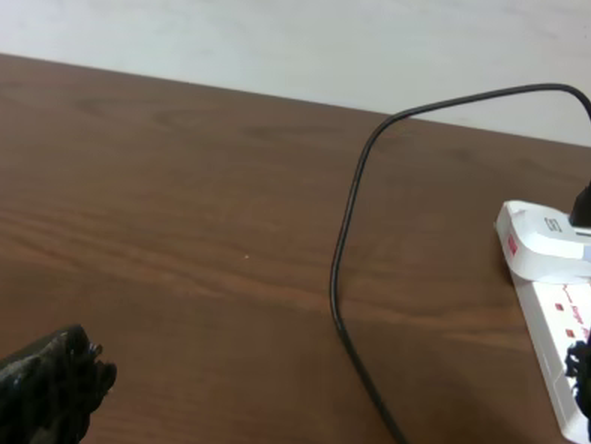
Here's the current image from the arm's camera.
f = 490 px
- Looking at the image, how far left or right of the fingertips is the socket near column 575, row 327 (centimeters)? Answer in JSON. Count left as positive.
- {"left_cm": -15.3}
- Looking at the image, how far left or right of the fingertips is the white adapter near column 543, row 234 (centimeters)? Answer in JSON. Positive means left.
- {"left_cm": -14.6}
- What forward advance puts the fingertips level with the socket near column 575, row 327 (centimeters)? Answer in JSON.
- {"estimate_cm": 16.8}
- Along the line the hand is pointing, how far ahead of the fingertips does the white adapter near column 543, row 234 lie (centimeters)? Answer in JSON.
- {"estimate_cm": 21.9}
